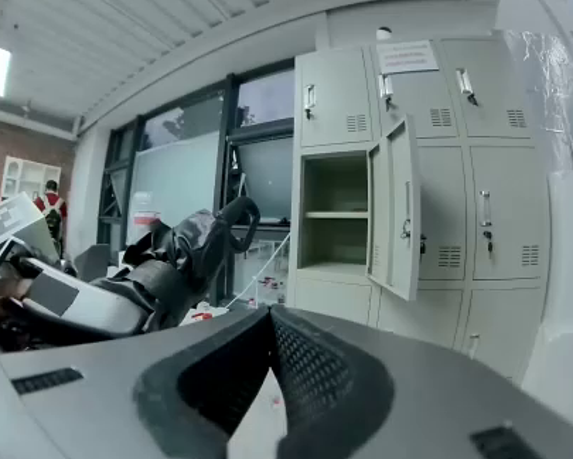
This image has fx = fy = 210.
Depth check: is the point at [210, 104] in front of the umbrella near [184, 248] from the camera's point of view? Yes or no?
No.
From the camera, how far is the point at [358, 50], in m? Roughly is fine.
Approx. 0.66 meters.
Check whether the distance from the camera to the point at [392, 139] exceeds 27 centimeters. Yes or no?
Yes.
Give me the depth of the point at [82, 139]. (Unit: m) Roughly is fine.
Approx. 2.85 meters.
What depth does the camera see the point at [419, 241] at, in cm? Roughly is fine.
Approx. 42 centimeters.
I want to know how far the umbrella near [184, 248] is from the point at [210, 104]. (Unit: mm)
Approx. 2371 millimeters.
